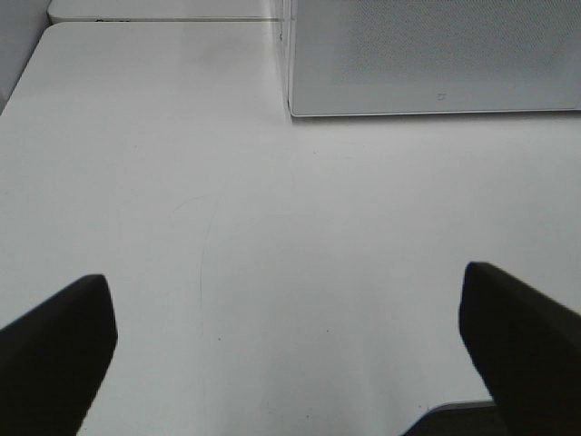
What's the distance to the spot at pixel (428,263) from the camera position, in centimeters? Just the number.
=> 39
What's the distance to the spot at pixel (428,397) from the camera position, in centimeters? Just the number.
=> 32
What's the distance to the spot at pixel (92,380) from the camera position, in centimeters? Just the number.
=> 11
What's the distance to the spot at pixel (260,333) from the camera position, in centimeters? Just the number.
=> 35
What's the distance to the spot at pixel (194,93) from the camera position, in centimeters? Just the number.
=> 55
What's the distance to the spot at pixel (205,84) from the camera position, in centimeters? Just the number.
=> 56
